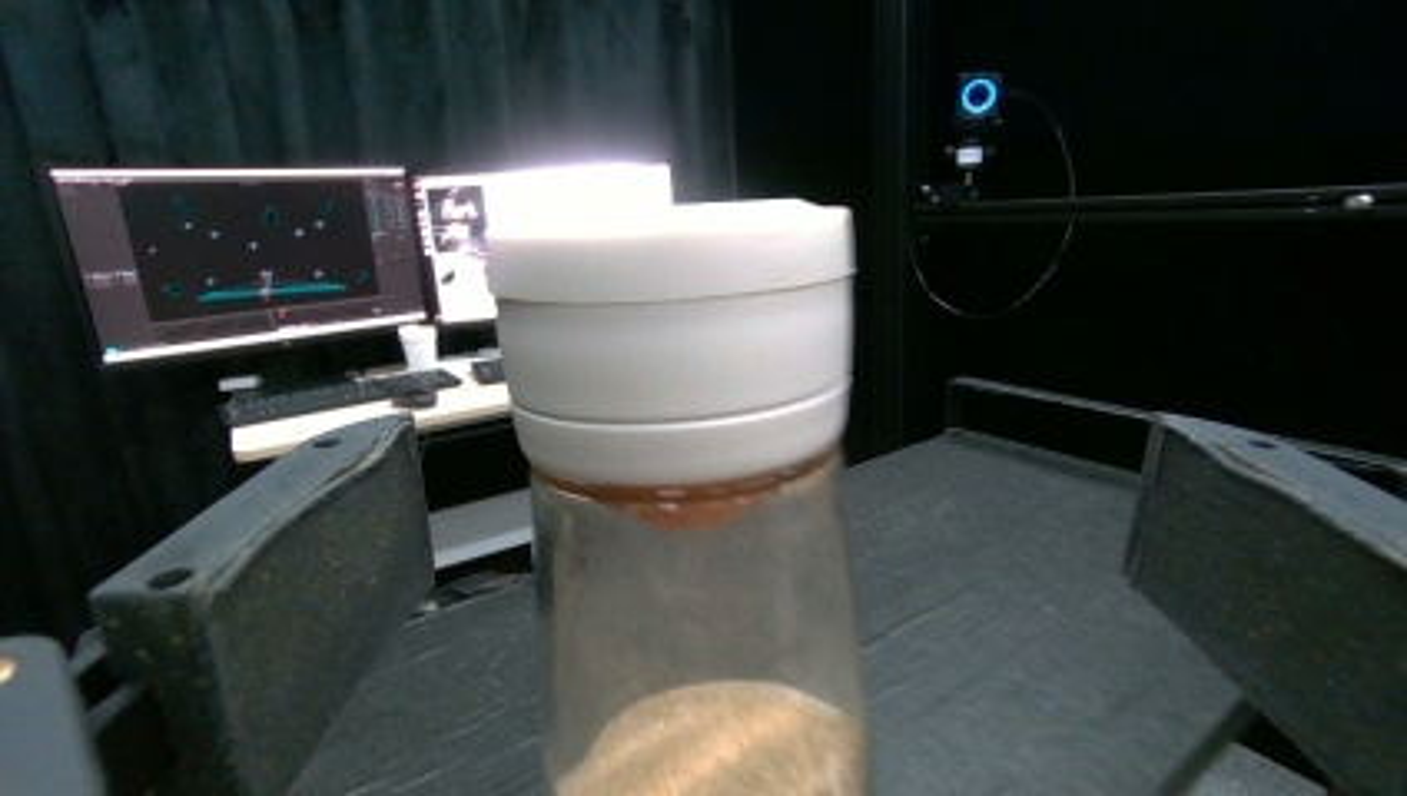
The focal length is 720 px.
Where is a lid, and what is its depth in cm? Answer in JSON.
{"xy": [681, 253], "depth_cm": 8.7}
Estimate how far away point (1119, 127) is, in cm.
112.6
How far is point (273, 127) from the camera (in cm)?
179.9
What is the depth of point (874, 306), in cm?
143.9
